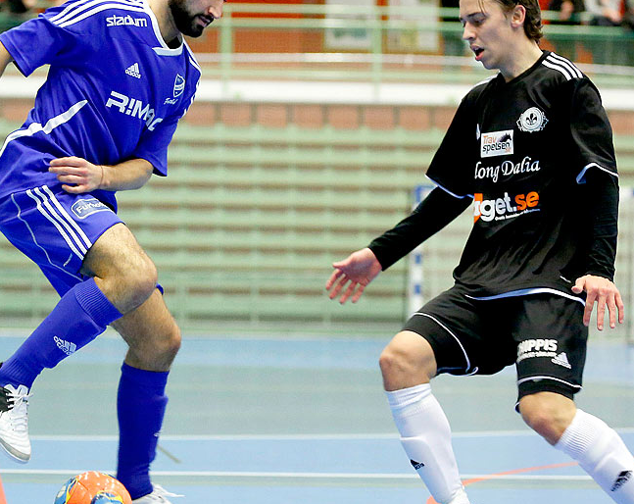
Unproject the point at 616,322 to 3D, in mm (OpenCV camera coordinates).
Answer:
(917, 214, 3552)

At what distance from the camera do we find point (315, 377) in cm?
1052

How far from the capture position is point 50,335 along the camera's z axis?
3728mm

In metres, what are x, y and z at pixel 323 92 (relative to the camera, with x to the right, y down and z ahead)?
(0.09, -2.18, 15.81)

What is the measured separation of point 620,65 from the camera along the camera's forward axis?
15541 mm

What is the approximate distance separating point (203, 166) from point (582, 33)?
5396mm

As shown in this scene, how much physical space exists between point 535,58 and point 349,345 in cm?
1051

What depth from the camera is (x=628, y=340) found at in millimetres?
15216

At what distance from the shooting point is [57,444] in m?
6.32

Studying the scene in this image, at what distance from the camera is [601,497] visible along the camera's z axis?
4982mm

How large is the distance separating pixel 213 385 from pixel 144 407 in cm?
549

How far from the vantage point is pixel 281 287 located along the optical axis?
1609cm

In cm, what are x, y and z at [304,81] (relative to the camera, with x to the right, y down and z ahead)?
(-17, -230, 1561)

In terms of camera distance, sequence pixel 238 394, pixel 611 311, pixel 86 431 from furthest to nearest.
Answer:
1. pixel 238 394
2. pixel 86 431
3. pixel 611 311

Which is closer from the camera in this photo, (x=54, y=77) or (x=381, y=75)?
(x=54, y=77)

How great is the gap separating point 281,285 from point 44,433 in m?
9.44

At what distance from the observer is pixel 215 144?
16063 millimetres

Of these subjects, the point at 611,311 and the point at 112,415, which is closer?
the point at 611,311

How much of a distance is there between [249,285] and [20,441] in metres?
12.4

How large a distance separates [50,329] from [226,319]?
12326 millimetres

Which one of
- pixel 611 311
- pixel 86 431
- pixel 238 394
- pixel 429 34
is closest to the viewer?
pixel 611 311

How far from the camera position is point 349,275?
4.30 metres

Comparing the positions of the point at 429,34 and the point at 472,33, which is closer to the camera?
the point at 472,33
